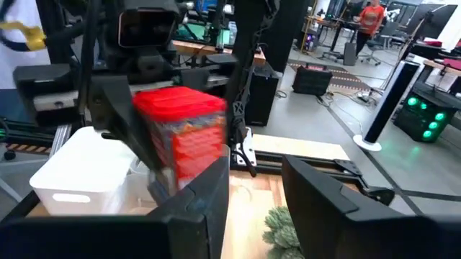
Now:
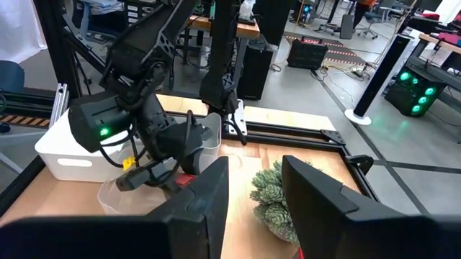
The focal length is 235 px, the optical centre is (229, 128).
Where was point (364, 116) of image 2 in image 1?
[375, 142]
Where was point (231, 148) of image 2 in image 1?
[240, 180]
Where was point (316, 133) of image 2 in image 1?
[329, 163]
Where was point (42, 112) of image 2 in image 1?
[46, 142]
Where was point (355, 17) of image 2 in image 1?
[357, 45]
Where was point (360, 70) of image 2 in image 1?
[366, 96]
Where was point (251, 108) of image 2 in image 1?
[260, 137]
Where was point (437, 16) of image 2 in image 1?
[440, 43]
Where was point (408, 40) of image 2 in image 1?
[416, 67]
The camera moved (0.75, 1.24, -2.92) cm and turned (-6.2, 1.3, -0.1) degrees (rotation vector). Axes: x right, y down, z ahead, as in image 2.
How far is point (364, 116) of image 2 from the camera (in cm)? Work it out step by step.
In image 1: (375, 142)
Lens distortion: small
Corrected for the turn = (375, 142) rotated by (6.2, -1.3, 0.1) degrees = (368, 117)
Parallax in x = 368 − 364 = 4 px, too small to triangulate
Depth ≈ 266.4 cm
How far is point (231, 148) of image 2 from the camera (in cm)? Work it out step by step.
In image 1: (240, 180)
Lens distortion: small
Corrected for the turn = (240, 180) rotated by (6.2, -1.3, 0.1) degrees = (234, 154)
Parallax in y = 154 − 148 = 6 px, too small to triangulate
Depth ≈ 62.4 cm
